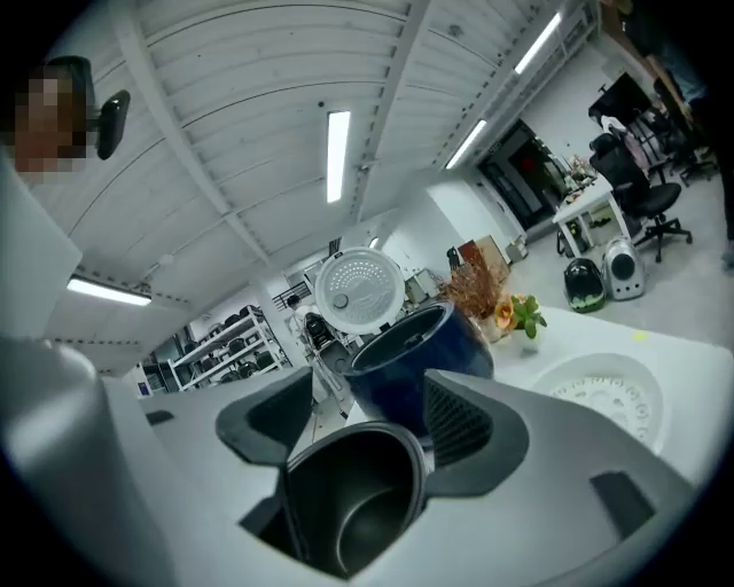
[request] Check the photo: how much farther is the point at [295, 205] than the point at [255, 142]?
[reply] around 116 cm
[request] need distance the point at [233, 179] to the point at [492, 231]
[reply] around 457 cm
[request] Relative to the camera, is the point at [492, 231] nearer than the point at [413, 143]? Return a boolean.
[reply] false
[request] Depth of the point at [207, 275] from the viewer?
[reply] around 230 cm
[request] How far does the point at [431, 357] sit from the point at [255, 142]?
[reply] around 208 cm
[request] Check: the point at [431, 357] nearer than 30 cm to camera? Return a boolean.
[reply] true
